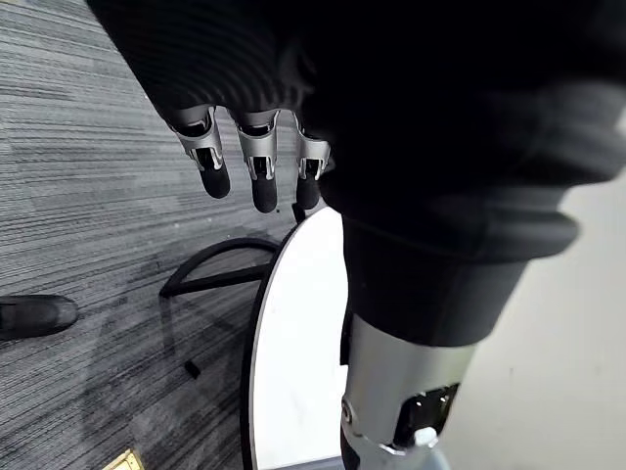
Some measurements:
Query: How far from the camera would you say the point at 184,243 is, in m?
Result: 0.731 metres
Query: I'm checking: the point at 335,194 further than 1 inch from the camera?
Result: Yes
